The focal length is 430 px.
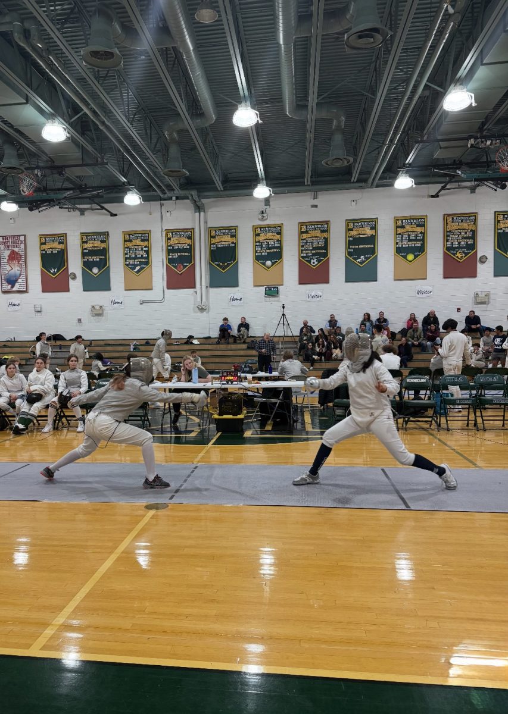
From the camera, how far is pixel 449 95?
7.62 metres

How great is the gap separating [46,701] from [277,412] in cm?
645

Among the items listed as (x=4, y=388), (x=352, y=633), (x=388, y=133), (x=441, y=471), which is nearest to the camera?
(x=352, y=633)

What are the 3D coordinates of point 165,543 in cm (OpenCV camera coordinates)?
(-71, 148, 342)

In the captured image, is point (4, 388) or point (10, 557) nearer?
point (10, 557)

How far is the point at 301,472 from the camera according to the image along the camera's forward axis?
5.17m

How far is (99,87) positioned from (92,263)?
9250 mm

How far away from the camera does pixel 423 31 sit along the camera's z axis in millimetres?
8781

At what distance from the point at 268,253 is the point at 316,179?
3.30m

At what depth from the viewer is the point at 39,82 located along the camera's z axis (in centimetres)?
990

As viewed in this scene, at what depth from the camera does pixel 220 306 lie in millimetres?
17094

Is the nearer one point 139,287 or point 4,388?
point 4,388

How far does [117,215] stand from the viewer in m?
17.6

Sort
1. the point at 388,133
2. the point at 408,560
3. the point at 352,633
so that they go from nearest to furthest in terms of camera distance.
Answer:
the point at 352,633 < the point at 408,560 < the point at 388,133

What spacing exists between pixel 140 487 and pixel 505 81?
35.9 feet

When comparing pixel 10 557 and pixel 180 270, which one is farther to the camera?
pixel 180 270

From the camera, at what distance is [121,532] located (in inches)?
144

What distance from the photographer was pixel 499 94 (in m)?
9.75

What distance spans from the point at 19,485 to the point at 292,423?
14.6 feet

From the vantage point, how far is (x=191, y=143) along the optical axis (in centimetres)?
1375

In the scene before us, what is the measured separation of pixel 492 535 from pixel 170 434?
544cm

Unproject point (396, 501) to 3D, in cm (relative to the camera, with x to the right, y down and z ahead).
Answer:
(140, 141, 421)

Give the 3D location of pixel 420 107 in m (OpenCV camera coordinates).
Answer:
(4.59, -6.87, 11.84)
